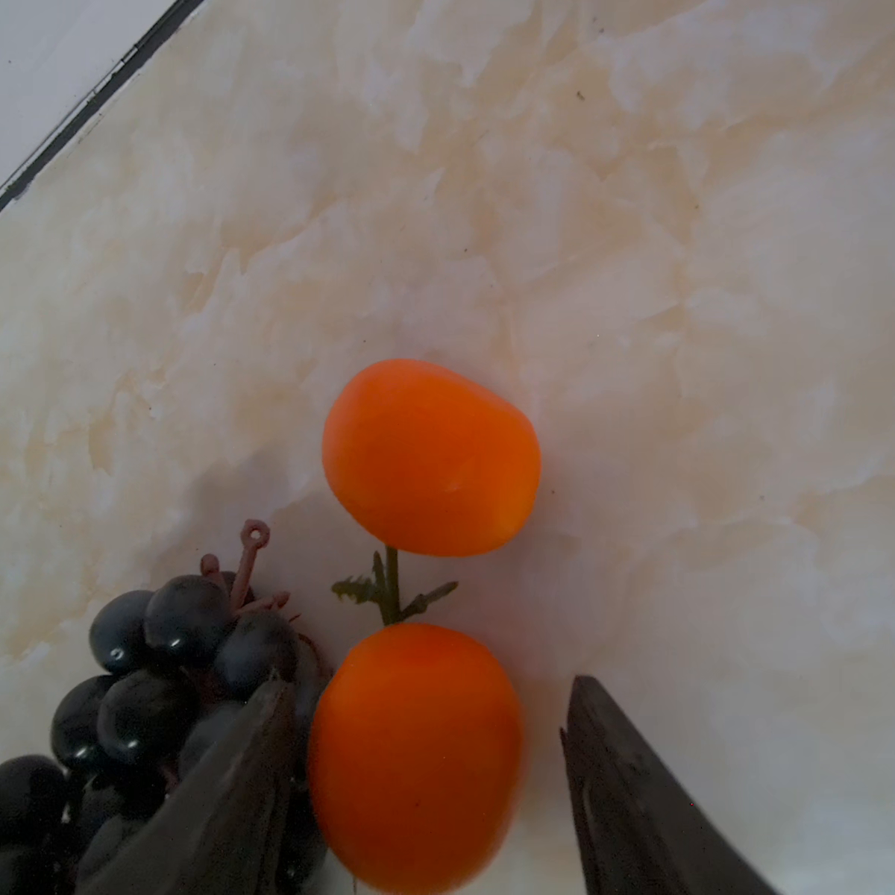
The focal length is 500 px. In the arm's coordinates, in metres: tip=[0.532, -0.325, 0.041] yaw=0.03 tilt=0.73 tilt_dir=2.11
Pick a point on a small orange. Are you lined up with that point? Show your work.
Small orange: pixel (432, 449)
Going straight down, the gripper lands at: (459, 677)
Offset right in the image ≈ 0.009 m, after correcting for the viewing angle (in raw pixels, the point is left of the landing spot)
Offset up in the image ≈ 0.045 m
Image right, in the arm's axes = (cos(yaw), sin(yaw)) = (cos(0.03), sin(0.03)) = (1.000, 0.030)
Image up, in the arm's axes = (-sin(yaw), cos(yaw)) = (-0.030, 1.000)
Move = offset right × image right + offset up × image up = 0.009 × (1.000, 0.030) + 0.045 × (-0.030, 1.000) = (0.008, 0.045) m
Goal = tip + move = (0.532, -0.325) + (0.008, 0.045) = (0.540, -0.280) m
Distance to move = √(0.008² + 0.045²) = 0.046 m
Lined up (within 0.02 m)? 0.046 ≥ 0.02, so no
